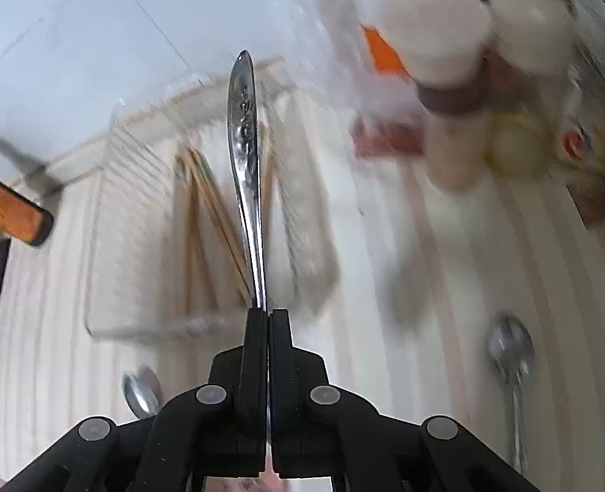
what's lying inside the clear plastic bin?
some thin wooden-looking sticks are in the clear plastic bin.
In three-dimensional space, how far apart are the patterned steel spoon seen at (248, 175) and the point at (419, 394) in millimeters? A rough figure will do.
My estimate is 228mm.
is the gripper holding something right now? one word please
yes
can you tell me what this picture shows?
a black gripper holds a shiny metal utensil by its handle above a striped surface, with a clear plastic bin, a couple of spoons and some bottles or jars around it.
Quick one: depth of the patterned steel spoon seen at (248, 175) in millimeters? A rough figure will do.
Depth: 123mm.
